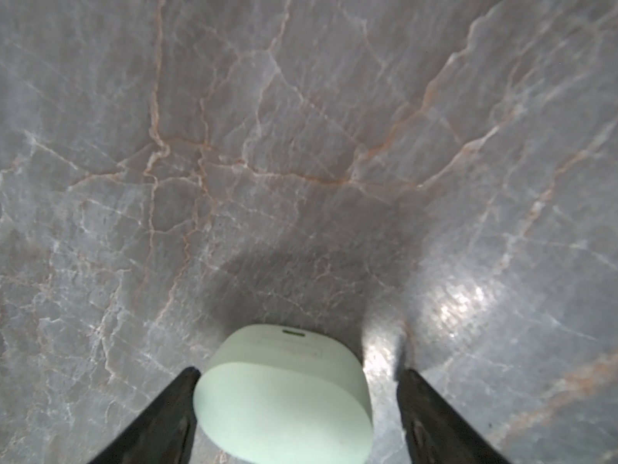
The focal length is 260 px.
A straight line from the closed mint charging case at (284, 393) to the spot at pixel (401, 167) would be 3 inches long.
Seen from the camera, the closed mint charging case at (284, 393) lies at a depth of 3 inches.
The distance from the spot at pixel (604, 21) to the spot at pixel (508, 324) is 3 inches.
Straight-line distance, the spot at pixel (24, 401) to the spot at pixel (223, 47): 8 inches.
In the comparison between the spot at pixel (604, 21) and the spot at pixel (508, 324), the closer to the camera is the spot at pixel (604, 21).
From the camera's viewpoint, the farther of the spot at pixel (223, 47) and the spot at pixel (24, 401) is the spot at pixel (24, 401).
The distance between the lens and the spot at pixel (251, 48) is 3 inches.
